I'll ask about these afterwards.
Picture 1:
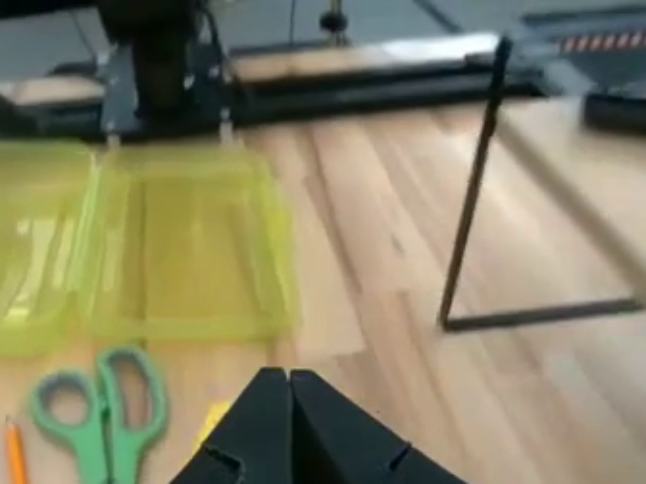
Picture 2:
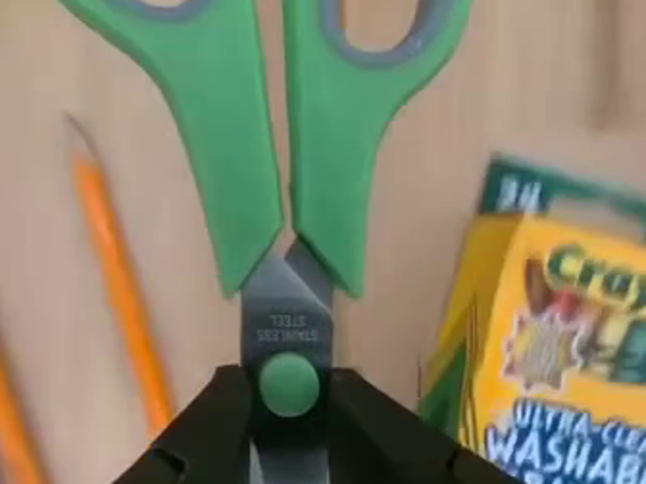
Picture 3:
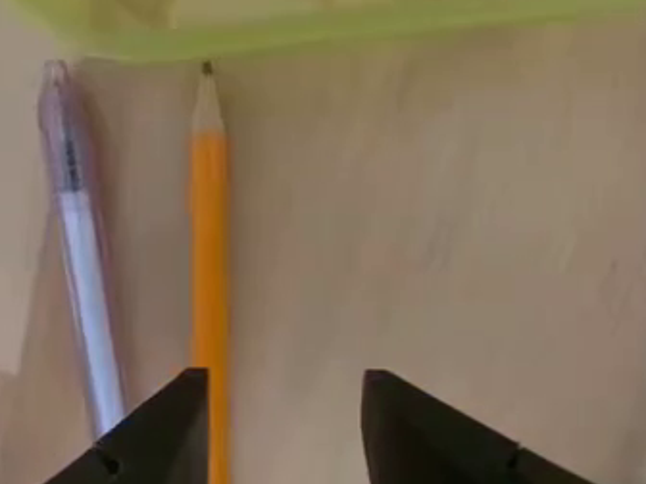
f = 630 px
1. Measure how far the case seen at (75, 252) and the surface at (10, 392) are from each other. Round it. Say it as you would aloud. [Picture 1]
Twelve centimetres
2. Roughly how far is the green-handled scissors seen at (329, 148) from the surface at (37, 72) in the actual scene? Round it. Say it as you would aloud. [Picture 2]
Eleven centimetres
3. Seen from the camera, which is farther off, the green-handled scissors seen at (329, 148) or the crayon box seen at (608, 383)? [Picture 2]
The crayon box
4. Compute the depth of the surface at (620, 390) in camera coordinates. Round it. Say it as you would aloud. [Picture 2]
Seventeen centimetres
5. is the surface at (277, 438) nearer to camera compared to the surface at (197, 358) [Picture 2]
Yes
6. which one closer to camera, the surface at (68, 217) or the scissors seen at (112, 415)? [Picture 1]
The scissors seen at (112, 415)
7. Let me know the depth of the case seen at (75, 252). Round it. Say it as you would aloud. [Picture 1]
Forty-two centimetres
